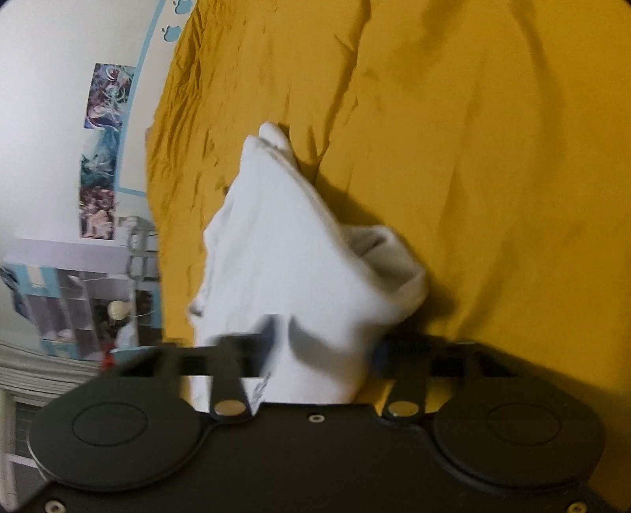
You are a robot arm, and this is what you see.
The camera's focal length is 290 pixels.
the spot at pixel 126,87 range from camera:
1174 millimeters
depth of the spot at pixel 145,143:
1419 millimeters
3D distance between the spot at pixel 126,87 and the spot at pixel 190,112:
656 millimeters
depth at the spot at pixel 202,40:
943 millimeters
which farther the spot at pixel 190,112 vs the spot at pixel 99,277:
the spot at pixel 99,277
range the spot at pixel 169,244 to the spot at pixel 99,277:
1243 millimeters
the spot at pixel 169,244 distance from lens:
1016 millimeters
